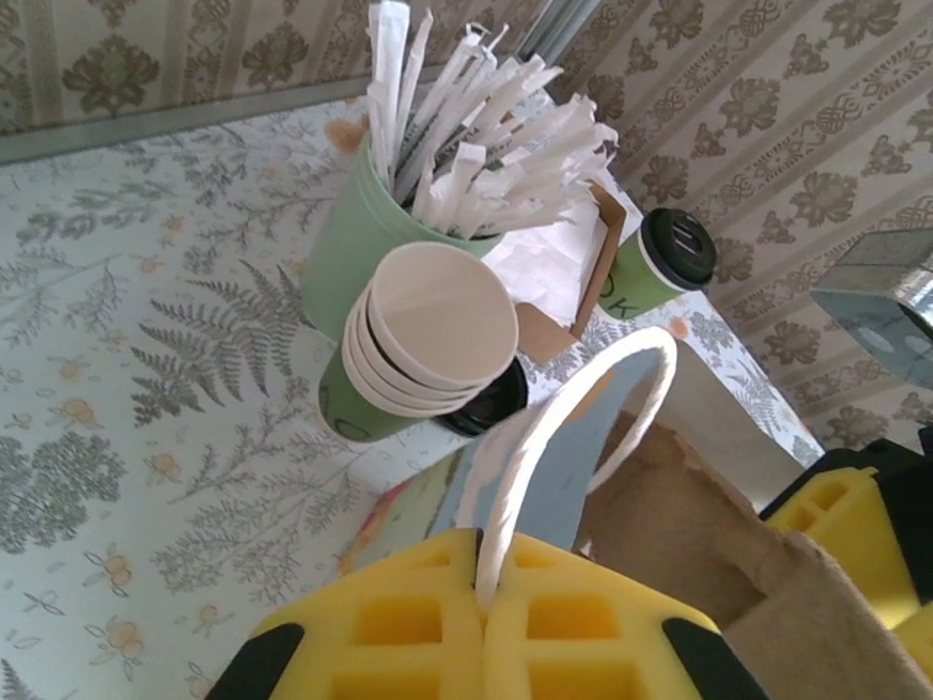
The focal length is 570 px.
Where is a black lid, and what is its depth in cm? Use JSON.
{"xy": [678, 244], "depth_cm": 52.7}
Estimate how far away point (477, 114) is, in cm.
35.0
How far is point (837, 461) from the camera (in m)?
0.189
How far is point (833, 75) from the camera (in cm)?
61.0
